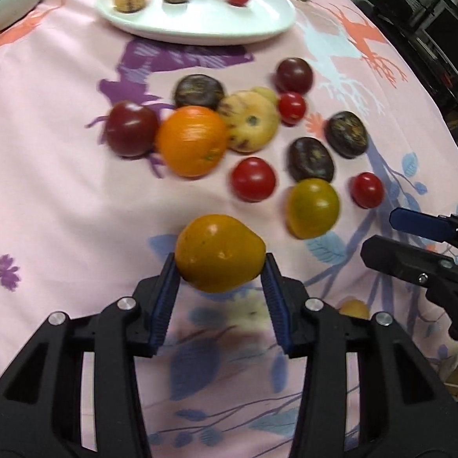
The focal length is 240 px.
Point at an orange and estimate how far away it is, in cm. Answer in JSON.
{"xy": [192, 140], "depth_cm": 14.0}
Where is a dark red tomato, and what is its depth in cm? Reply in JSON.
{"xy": [253, 177], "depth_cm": 15.8}
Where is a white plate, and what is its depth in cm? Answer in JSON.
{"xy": [207, 19], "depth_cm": 23.5}
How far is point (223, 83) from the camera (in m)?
0.205
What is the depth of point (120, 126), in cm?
14.3
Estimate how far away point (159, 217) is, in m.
0.158
